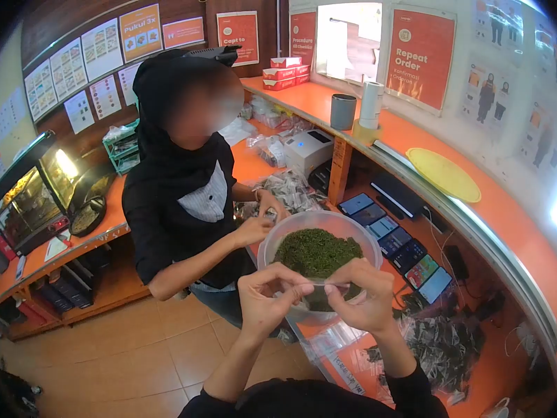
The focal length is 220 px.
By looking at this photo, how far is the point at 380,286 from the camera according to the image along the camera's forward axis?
0.222 meters

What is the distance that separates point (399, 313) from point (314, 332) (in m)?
0.263

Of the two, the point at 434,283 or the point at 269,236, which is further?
the point at 434,283

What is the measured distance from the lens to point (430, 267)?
605 millimetres

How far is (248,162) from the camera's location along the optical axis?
1.077m

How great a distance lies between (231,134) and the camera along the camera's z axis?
1.311 m

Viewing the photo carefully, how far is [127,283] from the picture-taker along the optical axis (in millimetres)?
1370

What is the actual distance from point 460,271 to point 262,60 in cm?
186.5

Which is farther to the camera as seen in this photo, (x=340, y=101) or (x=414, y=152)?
(x=340, y=101)

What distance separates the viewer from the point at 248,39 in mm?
1265

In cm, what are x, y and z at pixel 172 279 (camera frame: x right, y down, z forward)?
(-23.8, 15.5, 41.8)

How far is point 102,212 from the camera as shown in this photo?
0.952 metres

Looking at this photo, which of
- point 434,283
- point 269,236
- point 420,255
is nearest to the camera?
point 269,236

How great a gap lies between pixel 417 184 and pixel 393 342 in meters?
0.400

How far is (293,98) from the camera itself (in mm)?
1281

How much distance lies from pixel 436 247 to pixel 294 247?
0.578 m

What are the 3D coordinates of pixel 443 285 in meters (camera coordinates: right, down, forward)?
(0.568, 0.258, 0.541)

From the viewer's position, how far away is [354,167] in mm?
1022

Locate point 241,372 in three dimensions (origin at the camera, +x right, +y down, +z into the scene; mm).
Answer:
(-62, 265, 270)

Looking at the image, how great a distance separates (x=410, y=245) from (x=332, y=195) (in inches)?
14.67

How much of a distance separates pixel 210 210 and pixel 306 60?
1.232m

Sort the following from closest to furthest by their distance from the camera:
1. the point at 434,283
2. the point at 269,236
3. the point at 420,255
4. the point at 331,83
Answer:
1. the point at 269,236
2. the point at 434,283
3. the point at 420,255
4. the point at 331,83
